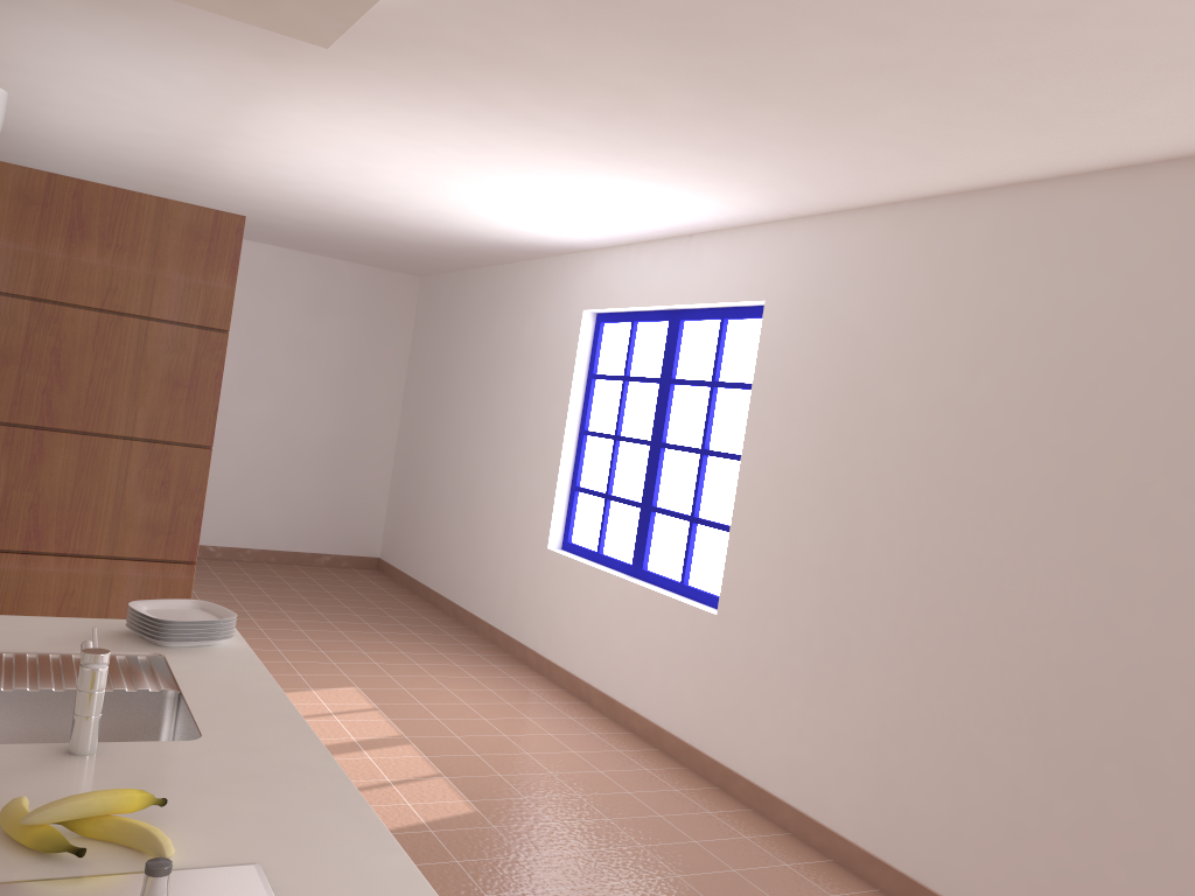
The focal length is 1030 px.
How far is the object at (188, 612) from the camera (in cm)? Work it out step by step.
Endpoints: (128, 612), (235, 613)
Physical span ≈ 26.5 cm
Apparent span = sqrt((235 - 128)^2 + (613 - 612)^2) = 107 px
Distance from the camera = focal length * physical span / apparent span = 1030 * 26.5 / 107 = 255.1 cm
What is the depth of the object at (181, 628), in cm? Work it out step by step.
Endpoints: (125, 624), (234, 632)
Physical span ≈ 26.9 cm
Apparent span = sqrt((234 - 125)^2 + (632 - 624)^2) = 109 px
Distance from the camera = focal length * physical span / apparent span = 1030 * 26.9 / 109 = 254.2 cm
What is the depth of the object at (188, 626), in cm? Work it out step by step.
Endpoints: (127, 621), (235, 628)
Physical span ≈ 26.7 cm
Apparent span = sqrt((235 - 127)^2 + (628 - 621)^2) = 108 px
Distance from the camera = focal length * physical span / apparent span = 1030 * 26.7 / 108 = 254.6 cm
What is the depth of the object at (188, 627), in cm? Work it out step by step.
Endpoints: (126, 623), (234, 630)
Physical span ≈ 26.7 cm
Apparent span = sqrt((234 - 126)^2 + (630 - 623)^2) = 108 px
Distance from the camera = focal length * physical span / apparent span = 1030 * 26.7 / 108 = 254.6 cm
